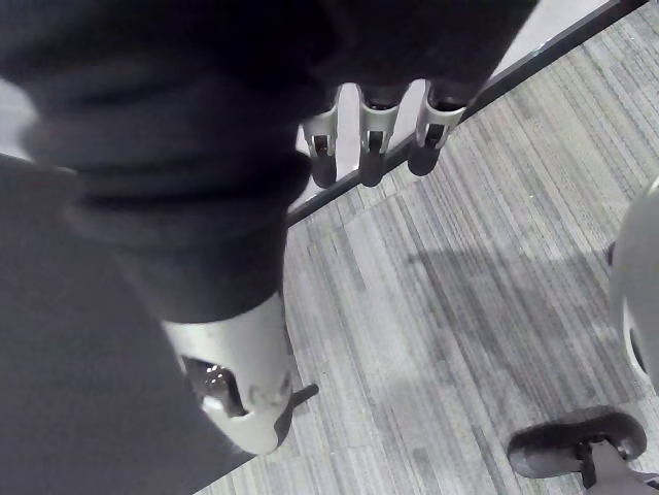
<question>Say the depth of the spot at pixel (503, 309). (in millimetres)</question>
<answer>Approximately 563 millimetres.</answer>
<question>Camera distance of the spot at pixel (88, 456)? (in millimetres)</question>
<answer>Approximately 353 millimetres.</answer>
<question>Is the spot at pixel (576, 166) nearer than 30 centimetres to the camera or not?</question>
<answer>No.</answer>
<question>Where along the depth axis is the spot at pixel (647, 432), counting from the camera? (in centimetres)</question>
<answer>Approximately 44.5 centimetres.</answer>
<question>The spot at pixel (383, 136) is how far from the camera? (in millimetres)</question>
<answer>Approximately 156 millimetres.</answer>
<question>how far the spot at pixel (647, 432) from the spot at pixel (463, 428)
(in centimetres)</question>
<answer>Approximately 26.1 centimetres.</answer>
